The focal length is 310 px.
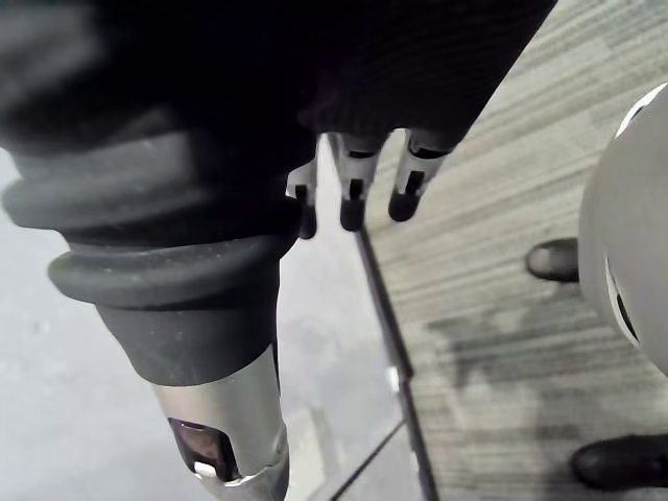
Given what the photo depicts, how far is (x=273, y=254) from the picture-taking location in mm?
65

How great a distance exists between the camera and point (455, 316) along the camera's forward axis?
578mm

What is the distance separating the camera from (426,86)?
68mm

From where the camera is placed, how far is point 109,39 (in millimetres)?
33

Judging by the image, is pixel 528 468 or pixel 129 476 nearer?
pixel 129 476

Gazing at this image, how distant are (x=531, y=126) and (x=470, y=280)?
0.879ft

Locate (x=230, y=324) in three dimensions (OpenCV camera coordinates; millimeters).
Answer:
(-19, 12, 65)

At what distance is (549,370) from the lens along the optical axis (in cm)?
50.4

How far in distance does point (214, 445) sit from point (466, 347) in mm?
574

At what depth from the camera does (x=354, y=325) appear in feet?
1.718

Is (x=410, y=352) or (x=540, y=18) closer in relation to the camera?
(x=540, y=18)

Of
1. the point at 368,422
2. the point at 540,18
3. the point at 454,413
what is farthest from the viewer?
the point at 454,413

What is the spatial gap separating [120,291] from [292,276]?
364 mm

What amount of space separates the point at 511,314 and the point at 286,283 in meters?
0.389

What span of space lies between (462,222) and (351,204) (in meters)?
0.468

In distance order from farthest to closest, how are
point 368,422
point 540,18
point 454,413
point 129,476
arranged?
point 454,413 → point 368,422 → point 129,476 → point 540,18

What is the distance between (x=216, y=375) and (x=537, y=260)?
0.572 m

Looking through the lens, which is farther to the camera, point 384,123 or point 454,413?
point 454,413

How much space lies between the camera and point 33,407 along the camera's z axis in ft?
0.601

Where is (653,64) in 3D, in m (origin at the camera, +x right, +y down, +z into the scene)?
(0.468, -0.284, 0.432)

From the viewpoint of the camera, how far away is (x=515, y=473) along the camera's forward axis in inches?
20.79

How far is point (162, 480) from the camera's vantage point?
0.229m

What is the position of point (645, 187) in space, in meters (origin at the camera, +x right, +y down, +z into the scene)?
(0.180, -0.043, 0.175)
